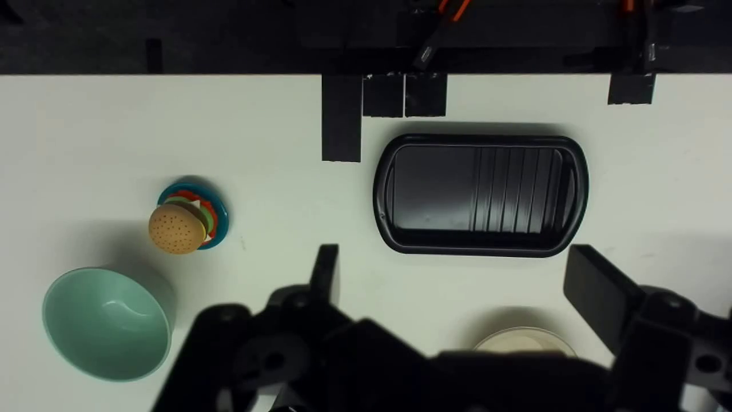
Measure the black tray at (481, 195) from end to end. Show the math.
Real span ≈ 26.1 cm
Opposite edges: (373, 194), (586, 197)
Apparent span = sqrt((586 - 373)^2 + (197 - 194)^2) = 213 px
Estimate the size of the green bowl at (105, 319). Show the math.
Real span ≈ 14.2 cm
Opposite edges: (96, 376), (117, 272)
Apparent span = sqrt((117 - 96)^2 + (376 - 272)^2) = 106 px
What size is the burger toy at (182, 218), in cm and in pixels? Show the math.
Real span ≈ 9.3 cm
Opposite edges: (150, 218), (227, 218)
Apparent span = 227 - 150 = 77 px
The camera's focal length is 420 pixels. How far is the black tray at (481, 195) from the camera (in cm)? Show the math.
Depth = focal length * real span / apparent span = 420 * 26.1 / 213 = 51.5 cm
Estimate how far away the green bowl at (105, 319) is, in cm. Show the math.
Depth = focal length * real span / apparent span = 420 * 14.2 / 106 = 56.3 cm
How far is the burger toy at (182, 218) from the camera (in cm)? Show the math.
Depth = focal length * real span / apparent span = 420 * 9.3 / 77 = 50.7 cm
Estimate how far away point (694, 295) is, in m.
0.568
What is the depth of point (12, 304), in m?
0.641
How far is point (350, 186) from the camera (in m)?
0.550
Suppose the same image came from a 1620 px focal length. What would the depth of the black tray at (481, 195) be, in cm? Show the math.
Depth = focal length * real span / apparent span = 1620 * 26.1 / 213 = 198.5 cm
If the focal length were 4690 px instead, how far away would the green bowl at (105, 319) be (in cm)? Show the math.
Depth = focal length * real span / apparent span = 4690 * 14.2 / 106 = 628.3 cm
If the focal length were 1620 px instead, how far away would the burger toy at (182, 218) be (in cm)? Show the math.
Depth = focal length * real span / apparent span = 1620 * 9.3 / 77 = 195.7 cm
